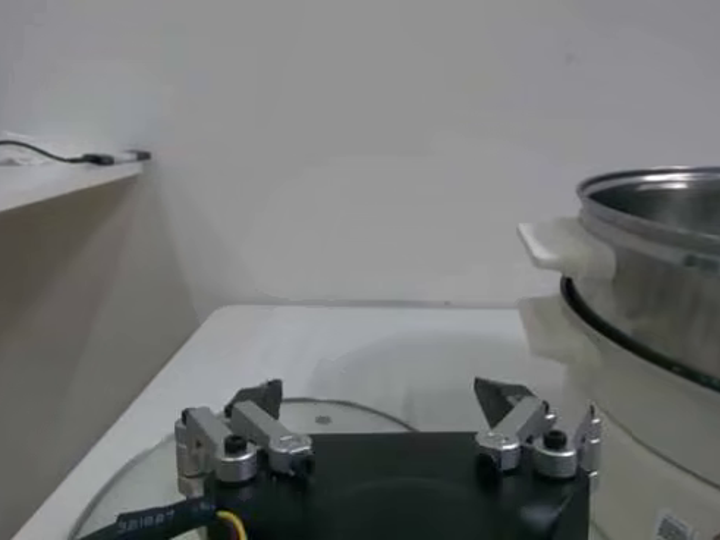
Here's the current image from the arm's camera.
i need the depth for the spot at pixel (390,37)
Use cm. The camera is 58.4 centimeters from the spot at pixel (390,37).
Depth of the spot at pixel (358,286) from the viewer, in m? Estimated at 0.692 meters.
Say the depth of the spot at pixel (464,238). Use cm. Around 65.4 centimeters.
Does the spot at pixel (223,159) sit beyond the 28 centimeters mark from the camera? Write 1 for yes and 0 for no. 1
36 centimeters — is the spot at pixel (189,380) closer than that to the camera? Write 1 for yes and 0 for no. 0
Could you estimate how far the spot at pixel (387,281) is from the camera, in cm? Estimated at 68.4 centimeters.
